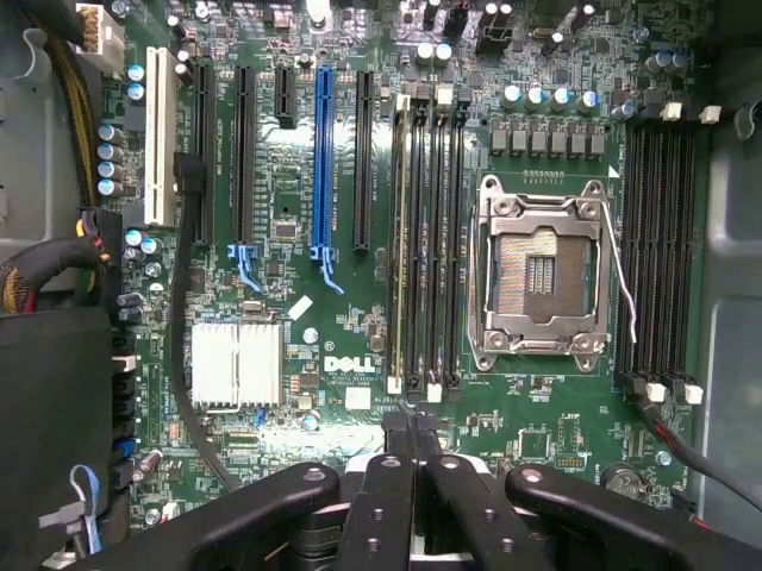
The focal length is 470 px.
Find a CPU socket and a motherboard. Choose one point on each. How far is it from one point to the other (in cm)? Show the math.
CPU socket: pixel (538, 249), depth: about 24.8 cm
Motherboard: pixel (435, 189), depth: about 24.6 cm
Gap in the image plane: about 6.3 cm
Depth gap = 24.8 - 24.6 = 0.2 cm
Straight-line distance = sqrt(gap in the image plane^2 + depth gap^2) = sqrt(6.3^2 + 0.2^2) = 6.3 cm
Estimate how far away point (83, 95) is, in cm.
22.3
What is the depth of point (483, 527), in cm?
8.2
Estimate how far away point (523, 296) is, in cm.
24.9
